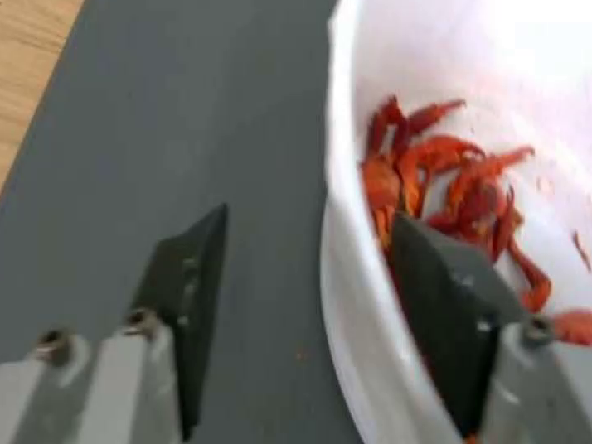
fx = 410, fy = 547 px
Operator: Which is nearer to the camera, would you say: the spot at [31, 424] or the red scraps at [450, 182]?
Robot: The spot at [31, 424].
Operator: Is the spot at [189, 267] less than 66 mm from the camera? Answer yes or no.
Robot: No.
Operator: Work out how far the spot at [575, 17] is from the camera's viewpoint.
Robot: Approximately 199 mm.
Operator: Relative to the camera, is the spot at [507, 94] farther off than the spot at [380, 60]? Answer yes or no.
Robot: Yes.
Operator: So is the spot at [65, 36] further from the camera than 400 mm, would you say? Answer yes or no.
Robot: No.
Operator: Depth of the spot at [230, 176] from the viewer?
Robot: Approximately 198 mm.
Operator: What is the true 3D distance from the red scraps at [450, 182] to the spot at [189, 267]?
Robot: Approximately 150 mm.
